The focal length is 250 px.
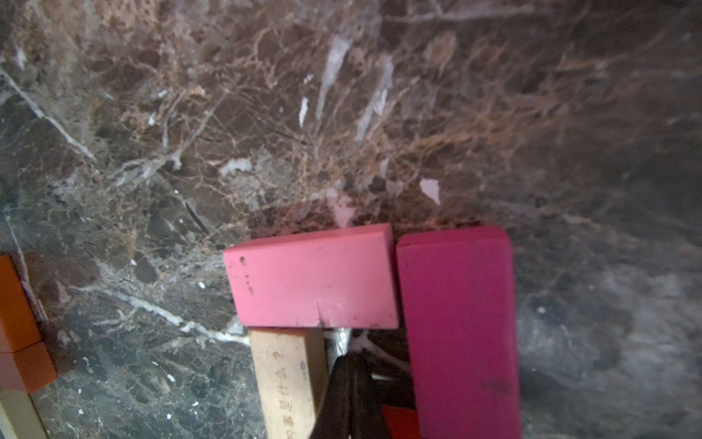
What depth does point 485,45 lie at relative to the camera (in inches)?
2.61

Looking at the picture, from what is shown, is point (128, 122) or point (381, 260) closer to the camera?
point (381, 260)

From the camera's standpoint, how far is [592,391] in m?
0.075

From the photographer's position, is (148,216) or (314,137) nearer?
(314,137)

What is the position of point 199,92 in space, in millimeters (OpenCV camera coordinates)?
(-58, -49, 97)

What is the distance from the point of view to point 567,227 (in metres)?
0.069

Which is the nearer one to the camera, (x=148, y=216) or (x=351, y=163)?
(x=351, y=163)

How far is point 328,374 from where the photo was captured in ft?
0.338

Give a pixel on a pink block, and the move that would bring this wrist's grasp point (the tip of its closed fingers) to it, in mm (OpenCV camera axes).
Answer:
(315, 280), offset (-11, -34, -15)

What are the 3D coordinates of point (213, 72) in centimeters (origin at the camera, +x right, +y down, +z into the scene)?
(-5.1, -5.4, 9.3)

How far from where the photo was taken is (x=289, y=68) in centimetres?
8.4

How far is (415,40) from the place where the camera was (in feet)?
0.233

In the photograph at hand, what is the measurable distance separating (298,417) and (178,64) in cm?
13.8

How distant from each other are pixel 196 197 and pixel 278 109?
53 mm

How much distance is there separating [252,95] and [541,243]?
0.345 ft

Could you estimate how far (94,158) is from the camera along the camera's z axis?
124 mm

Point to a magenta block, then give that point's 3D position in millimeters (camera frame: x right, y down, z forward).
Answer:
(459, 326), at (31, 26, 69)

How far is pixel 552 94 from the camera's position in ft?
0.210

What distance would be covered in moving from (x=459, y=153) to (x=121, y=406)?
246 millimetres
